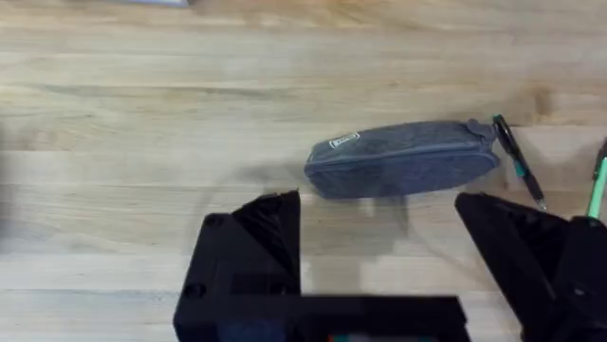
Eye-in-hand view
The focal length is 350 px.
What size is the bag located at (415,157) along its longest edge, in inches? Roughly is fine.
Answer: about 8in
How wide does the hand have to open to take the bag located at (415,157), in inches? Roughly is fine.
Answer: about 4in
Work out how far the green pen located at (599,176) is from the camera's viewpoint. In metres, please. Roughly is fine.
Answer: about 0.47m
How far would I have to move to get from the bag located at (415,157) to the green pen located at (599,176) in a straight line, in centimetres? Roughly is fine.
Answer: about 29cm
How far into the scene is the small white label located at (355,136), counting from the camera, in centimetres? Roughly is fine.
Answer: about 43cm
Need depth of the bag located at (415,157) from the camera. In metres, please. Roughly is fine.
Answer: about 0.39m
